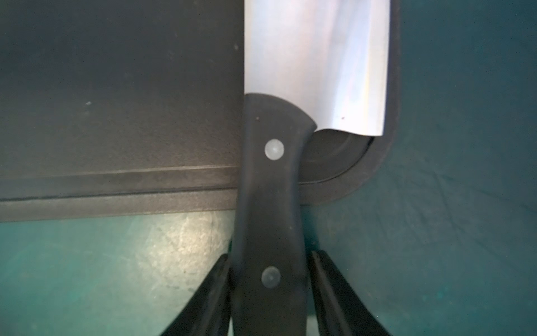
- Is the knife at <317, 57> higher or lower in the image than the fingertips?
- The knife at <317, 57> is higher in the image.
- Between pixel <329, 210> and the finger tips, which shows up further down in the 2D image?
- In the 2D image, the finger tips appear further down.
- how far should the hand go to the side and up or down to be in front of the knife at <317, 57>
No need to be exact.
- That's 2 cm right and 9 cm up.
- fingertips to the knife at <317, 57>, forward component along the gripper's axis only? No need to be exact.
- Estimated 4 cm.
